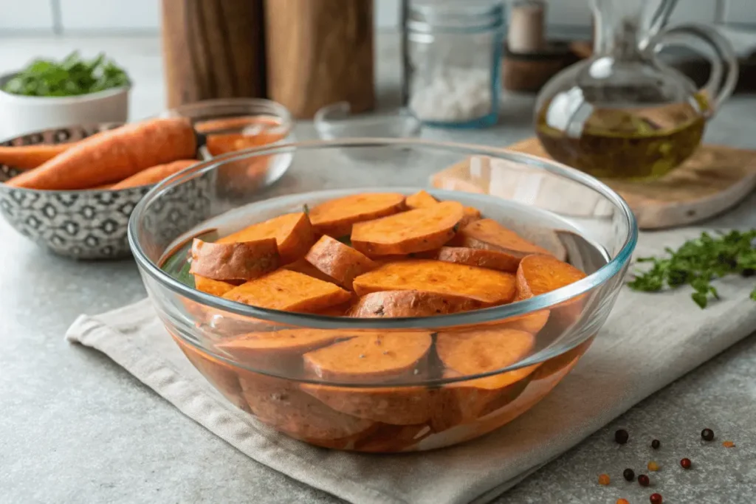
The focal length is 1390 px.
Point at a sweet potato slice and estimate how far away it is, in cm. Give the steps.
Location: (439, 280)
Endpoints: (354, 279), (513, 285)
Span in pixels = √((513 − 354)² + (285 − 279)²) = 159 px
Actual span ≈ 8.2 cm
Distance = focal length × actual span ÷ span in pixels = 1390 × 8.2 ÷ 159 = 71.7 cm
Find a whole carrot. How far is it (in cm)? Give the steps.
Location: (114, 156)
Endpoints: (8, 184), (194, 133)
Span in pixels = √((194 − 8)² + (184 − 133)²) = 193 px
Actual span ≈ 13.2 cm
Distance = focal length × actual span ÷ span in pixels = 1390 × 13.2 ÷ 193 = 95.1 cm
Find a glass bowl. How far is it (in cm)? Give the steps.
Location: (469, 335)
Endpoints: (151, 301), (616, 293)
Span in pixels = √((616 − 151)² + (301 − 293)²) = 465 px
Actual span ≈ 22.7 cm
Distance = focal length × actual span ÷ span in pixels = 1390 × 22.7 ÷ 465 = 67.9 cm
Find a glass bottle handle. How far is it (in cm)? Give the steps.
Location: (715, 58)
Endpoints: (681, 25), (729, 94)
Span in pixels = √((729 − 681)² + (94 − 25)²) = 84 px
Actual span ≈ 6.6 cm
Distance = focal length × actual span ÷ span in pixels = 1390 × 6.6 ÷ 84 = 109.2 cm
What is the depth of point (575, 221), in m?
0.815
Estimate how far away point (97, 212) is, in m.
0.898
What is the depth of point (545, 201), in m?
0.834
